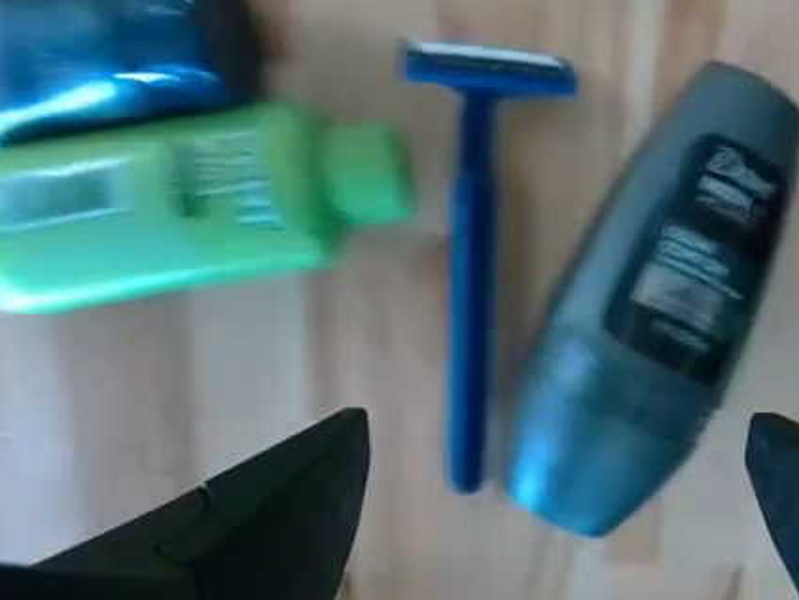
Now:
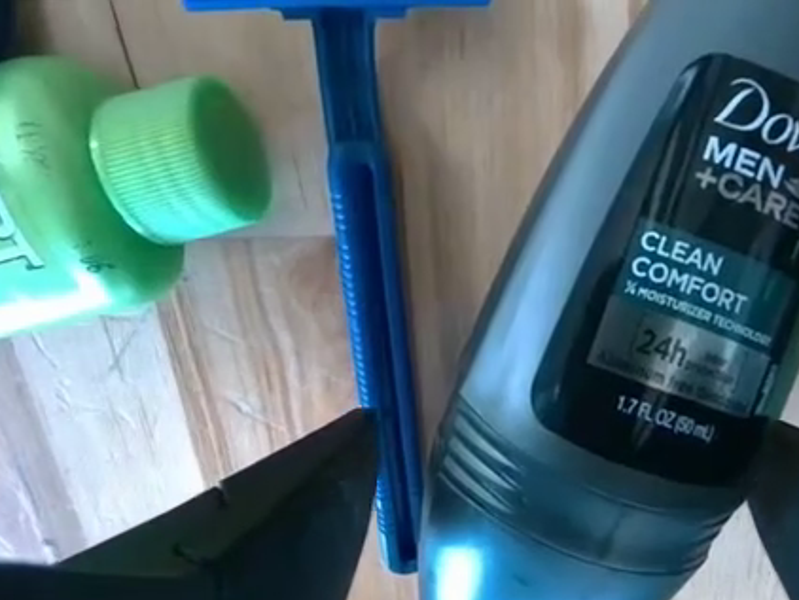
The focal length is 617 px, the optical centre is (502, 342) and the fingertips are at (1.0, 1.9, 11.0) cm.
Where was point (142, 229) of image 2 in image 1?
[344, 211]
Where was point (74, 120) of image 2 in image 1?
[317, 139]
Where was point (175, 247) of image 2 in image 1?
[351, 231]
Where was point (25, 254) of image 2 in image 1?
[272, 219]
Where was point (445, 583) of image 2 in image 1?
[527, 456]
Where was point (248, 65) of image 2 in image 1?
[412, 119]
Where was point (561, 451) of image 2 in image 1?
[618, 349]
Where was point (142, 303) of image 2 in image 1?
[327, 264]
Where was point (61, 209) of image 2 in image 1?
[298, 193]
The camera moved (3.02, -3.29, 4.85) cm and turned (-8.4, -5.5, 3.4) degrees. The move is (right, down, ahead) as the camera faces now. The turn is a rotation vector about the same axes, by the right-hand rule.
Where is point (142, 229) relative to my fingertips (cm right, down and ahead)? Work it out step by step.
Match in image 1: (344, 211)
Lens distortion: small
Without the rotation = (344, 211) rotated by (8.4, 5.5, -3.4) degrees = (390, 125)
Parallax in x = 390 - 142 = 248 px
Pixels from centre = 390 - 502 = -112 px
Depth = (focal length * move right - pixels from centre * move ahead) / parallax = (617 * 3.02 - (-112) * 4.85) / 248 = (1863.34 - (-543.2)) / 248 = 2406.54 / 248 = 9.7 cm
Right of the camera = (x - centre x) * depth / focal length = (142 - 502) * 9.7 / 617 = -5.7 cm
Down from the camera = (y - centre y) * depth / focal length = (229 - 342) * 9.7 / 617 = -1.8 cm
From the fingertips = (right, down, depth) - fingertips = (-5.7, -1.8, 9.7) - (1.0, 1.9, 11.0) = (-6.7, -3.7, -1.3) cm
Would the fingertips close on that exact spot? no
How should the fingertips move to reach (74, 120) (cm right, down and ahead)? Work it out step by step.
Match in image 1: (317, 139)
Lens distortion: small
Without the rotation = (317, 139) rotated by (8.4, 5.5, -3.4) degrees = (356, 50)
Parallax in x = 356 - 74 = 282 px
Pixels from centre = 356 - 502 = -146 px
Depth = (focal length * move right - pixels from centre * move ahead) / parallax = (617 * 3.02 - (-146) * 4.85) / 282 = (1863.34 - (-708.1)) / 282 = 2571.44 / 282 = 9.1 cm
Right of the camera = (x - centre x) * depth / focal length = (74 - 502) * 9.1 / 617 = -6.3 cm
Down from the camera = (y - centre y) * depth / focal length = (120 - 342) * 9.1 / 617 = -3.3 cm
From the fingertips = (right, down, depth) - fingertips = (-6.3, -3.3, 9.1) - (1.0, 1.9, 11.0) = (-7.3, -5.2, -1.9) cm
Would the fingertips close on that exact spot? no
